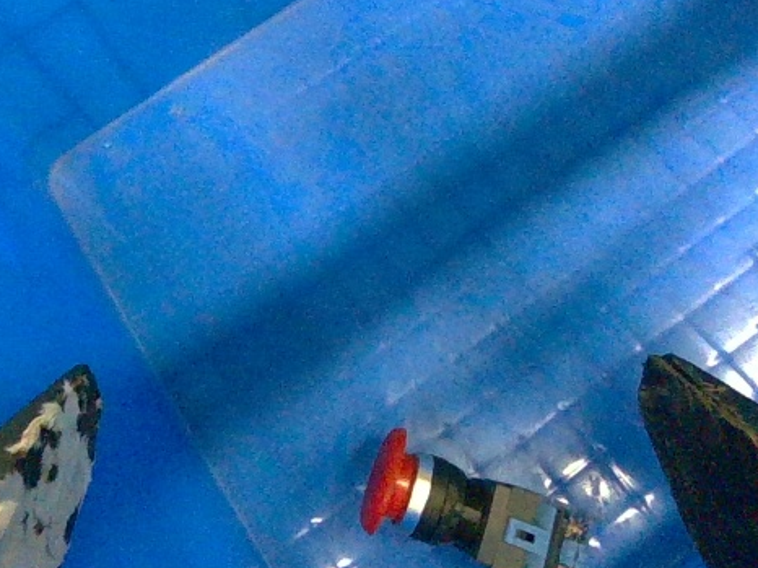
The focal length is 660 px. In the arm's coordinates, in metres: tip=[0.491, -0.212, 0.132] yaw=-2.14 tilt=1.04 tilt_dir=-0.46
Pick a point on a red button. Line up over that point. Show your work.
Red button: pixel (394, 469)
Where the gripper would land: (427, 500)
Gap right in the picture: about -0.010 m
Gap up in the picture: about 0.010 m
Picture right, in the arm's axes = (cos(yaw), sin(yaw)) = (cos(-2.14), sin(-2.14)) = (-0.539, -0.842)
Picture up, in the arm's axes = (-sin(yaw), cos(yaw)) = (0.842, -0.539)
Move = gap right * picture right + gap up * picture up = -0.010 * (-0.539, -0.842) + 0.010 * (0.842, -0.539) = (0.014, 0.003) m
Goal = tip + move = (0.491, -0.212) + (0.014, 0.003) = (0.505, -0.209) m
Distance to move = sqrt(0.014^2 + 0.003^2) = 0.014 m
Lined up to begin with (within 0.02 m)? 0.014 < 0.02, so yes
